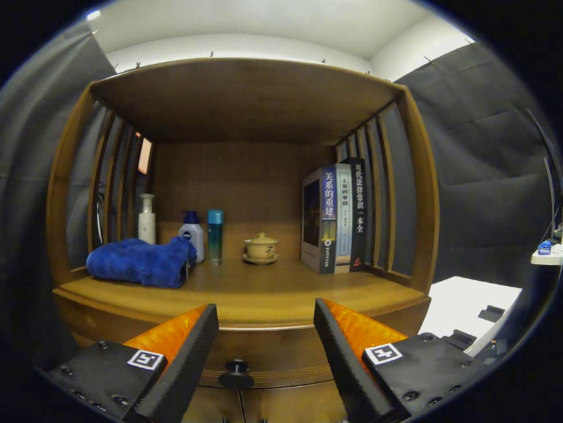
1. Along the viewing direction, how far away is the closed drawer at (265, 354)?
around 7.5 inches
2. Compute the depth of the folded blue towel at (141, 261) in camera coordinates.
around 9.9 inches
3. Depth-wise, the small dark round knob at (236, 369) or the lidded tea bowl at (261, 247): which comes first?
the small dark round knob
4. Kindly provide the distance between the small dark round knob at (236, 369) and the lidded tea bowl at (261, 247).
around 12.5 inches
5. Which of the surface at (237, 141) or the surface at (336, 119) is the shorter distance from the camera?
the surface at (336, 119)
